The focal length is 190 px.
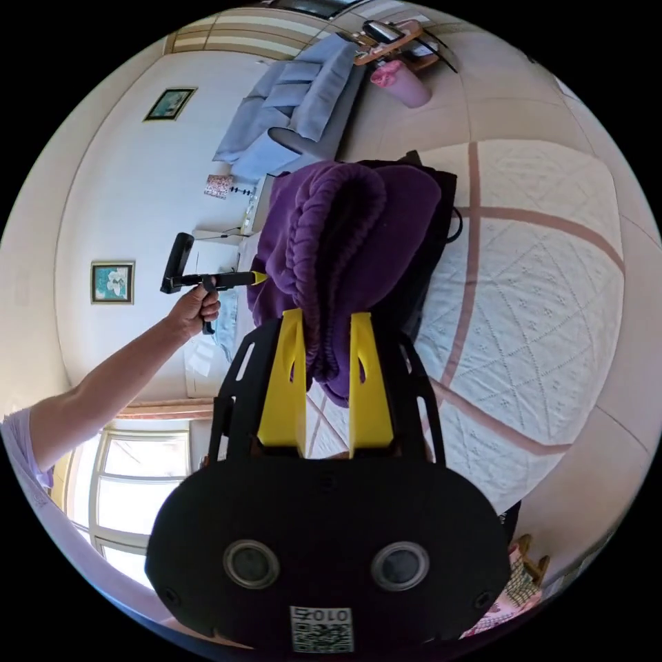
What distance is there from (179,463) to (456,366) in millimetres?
2922

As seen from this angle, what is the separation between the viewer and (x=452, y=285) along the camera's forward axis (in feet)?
0.579

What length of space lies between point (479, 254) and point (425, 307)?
0.275ft

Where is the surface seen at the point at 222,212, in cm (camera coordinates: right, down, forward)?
(-118.4, -134.9, 162.3)

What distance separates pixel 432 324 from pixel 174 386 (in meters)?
2.999

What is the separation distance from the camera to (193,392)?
2217mm

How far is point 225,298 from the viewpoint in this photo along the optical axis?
1670mm

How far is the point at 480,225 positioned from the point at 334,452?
424 millimetres

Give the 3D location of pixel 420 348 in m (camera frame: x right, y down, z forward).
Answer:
(0.102, 0.013, 0.211)

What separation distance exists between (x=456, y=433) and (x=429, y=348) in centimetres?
9.9

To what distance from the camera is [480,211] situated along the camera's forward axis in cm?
13.9

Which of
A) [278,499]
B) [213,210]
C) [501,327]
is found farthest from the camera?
[213,210]

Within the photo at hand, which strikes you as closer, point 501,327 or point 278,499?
point 278,499

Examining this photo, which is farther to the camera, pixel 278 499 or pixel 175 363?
pixel 175 363

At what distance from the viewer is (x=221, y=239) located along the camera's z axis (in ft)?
5.668

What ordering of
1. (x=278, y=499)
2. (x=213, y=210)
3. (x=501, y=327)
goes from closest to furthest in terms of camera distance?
1. (x=278, y=499)
2. (x=501, y=327)
3. (x=213, y=210)

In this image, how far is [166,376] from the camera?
197.2 cm

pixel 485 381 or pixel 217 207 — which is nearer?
pixel 485 381

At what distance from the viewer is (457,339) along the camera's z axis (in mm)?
174

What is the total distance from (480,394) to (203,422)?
2.923 m

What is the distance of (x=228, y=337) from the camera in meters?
1.799

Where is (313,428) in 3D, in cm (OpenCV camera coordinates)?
(-4.4, 21.1, 41.9)

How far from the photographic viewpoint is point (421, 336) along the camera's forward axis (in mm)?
209
